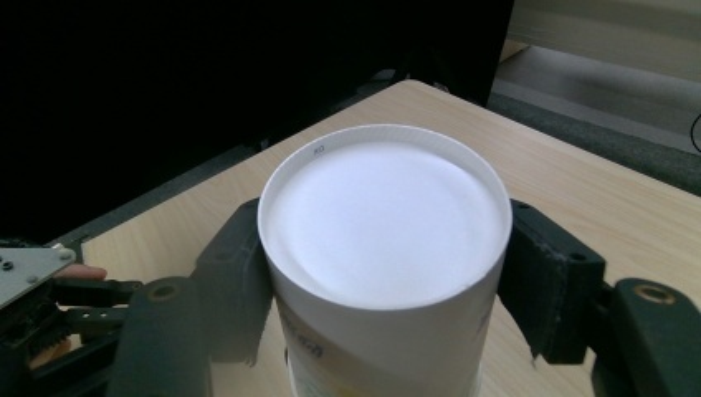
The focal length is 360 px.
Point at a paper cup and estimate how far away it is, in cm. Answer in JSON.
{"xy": [386, 207], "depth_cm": 8.3}
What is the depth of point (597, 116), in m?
1.568
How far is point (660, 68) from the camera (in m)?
1.291
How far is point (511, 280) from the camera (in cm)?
8.7
